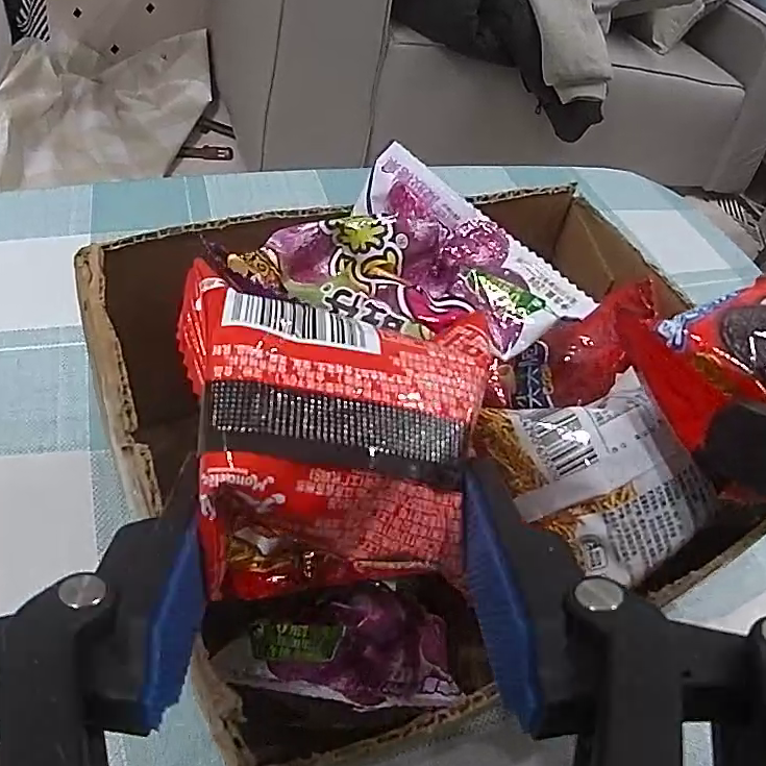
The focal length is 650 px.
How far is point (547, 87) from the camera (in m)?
1.31
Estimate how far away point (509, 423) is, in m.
0.23
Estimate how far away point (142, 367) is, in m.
0.27
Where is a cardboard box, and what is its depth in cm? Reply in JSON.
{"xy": [130, 283], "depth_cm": 23.9}
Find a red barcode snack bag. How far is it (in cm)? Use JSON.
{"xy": [334, 429], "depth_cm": 12.2}
